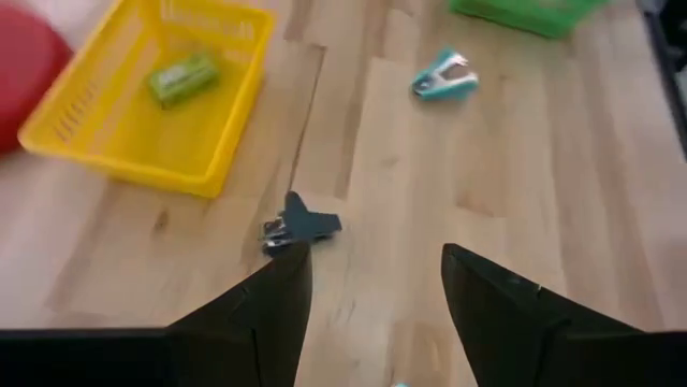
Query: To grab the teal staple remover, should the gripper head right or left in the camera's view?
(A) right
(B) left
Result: A
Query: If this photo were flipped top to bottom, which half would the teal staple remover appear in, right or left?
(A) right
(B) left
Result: A
